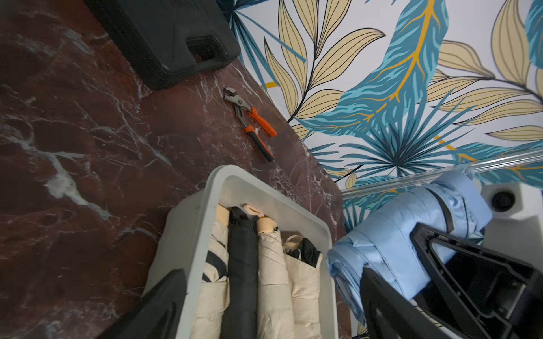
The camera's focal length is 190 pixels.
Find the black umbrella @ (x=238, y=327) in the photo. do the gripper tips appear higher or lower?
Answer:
Higher.
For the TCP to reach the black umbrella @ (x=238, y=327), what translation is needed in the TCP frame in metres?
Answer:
0.040 m to the left, 0.180 m down and 0.063 m forward.
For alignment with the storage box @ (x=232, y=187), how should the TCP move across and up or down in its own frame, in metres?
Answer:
0.049 m to the left and 0.043 m down.
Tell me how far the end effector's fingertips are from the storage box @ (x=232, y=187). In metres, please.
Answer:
0.159 m.
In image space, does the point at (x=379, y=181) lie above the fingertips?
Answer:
Yes.
